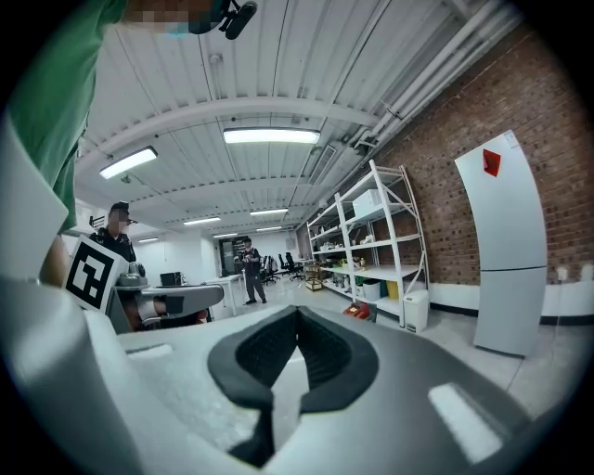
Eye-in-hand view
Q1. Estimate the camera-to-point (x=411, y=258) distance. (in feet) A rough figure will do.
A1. Somewhere near 6 ft.

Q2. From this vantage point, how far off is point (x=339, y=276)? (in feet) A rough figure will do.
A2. It's 11 ft away.

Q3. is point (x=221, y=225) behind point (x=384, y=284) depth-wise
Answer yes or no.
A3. Yes

